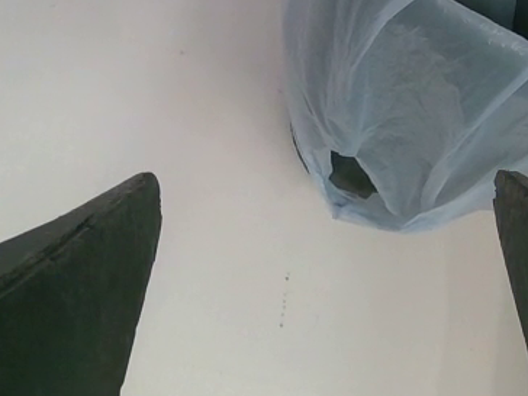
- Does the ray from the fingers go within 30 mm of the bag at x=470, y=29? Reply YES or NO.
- NO
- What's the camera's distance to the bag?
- 227 mm
